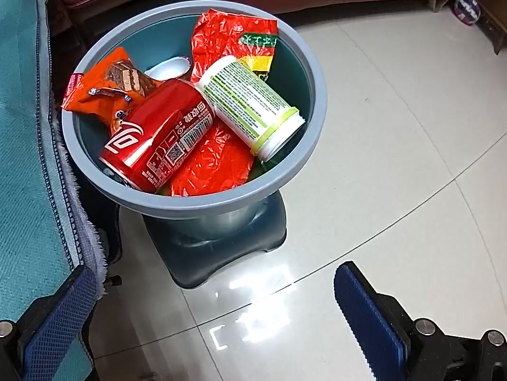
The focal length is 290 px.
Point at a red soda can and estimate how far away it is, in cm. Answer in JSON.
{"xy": [156, 138], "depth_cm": 21.7}
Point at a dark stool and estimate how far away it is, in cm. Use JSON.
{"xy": [249, 241], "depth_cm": 50.0}
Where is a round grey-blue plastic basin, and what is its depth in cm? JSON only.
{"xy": [308, 69], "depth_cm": 24.2}
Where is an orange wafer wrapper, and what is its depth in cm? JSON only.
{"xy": [118, 81], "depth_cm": 23.6}
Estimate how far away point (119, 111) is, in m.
0.243
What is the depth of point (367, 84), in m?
0.761
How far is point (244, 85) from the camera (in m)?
0.232
